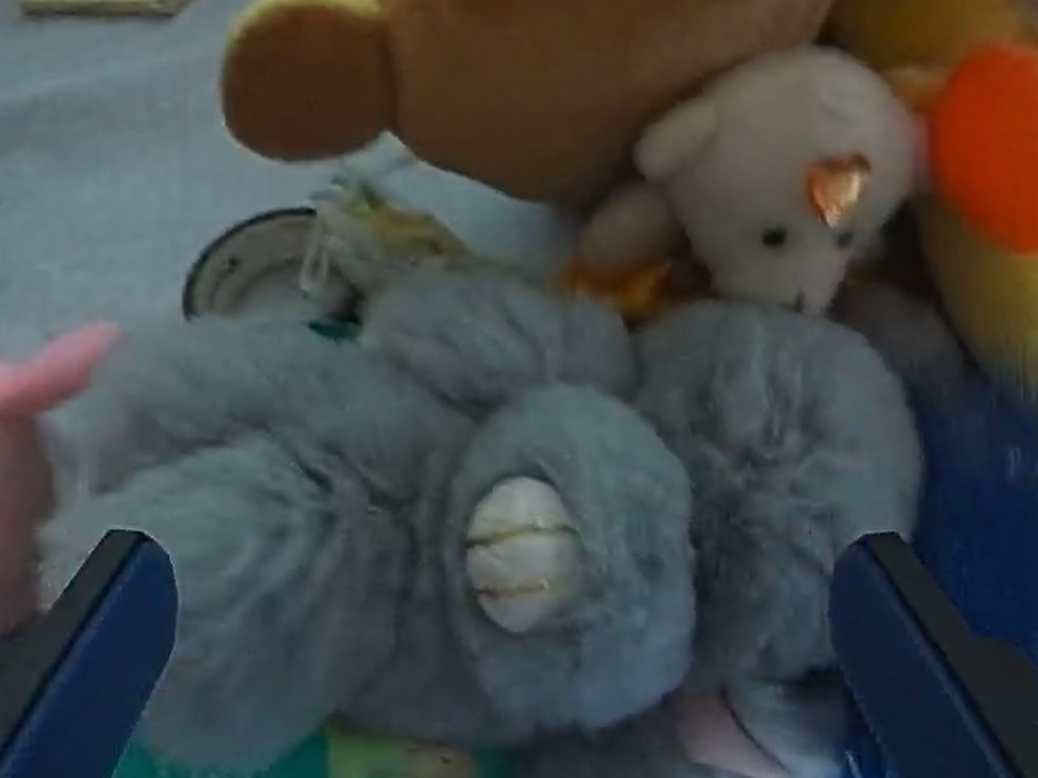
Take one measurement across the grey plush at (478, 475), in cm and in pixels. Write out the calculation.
Real size: about 8.6 cm
Edge pixels: (461, 267), (501, 745)
Apparent size = sqrt((501 - 461)^2 + (745 - 267)^2) = 480 px
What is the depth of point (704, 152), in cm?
17.4
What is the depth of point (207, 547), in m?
0.132
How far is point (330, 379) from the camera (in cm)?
15.3
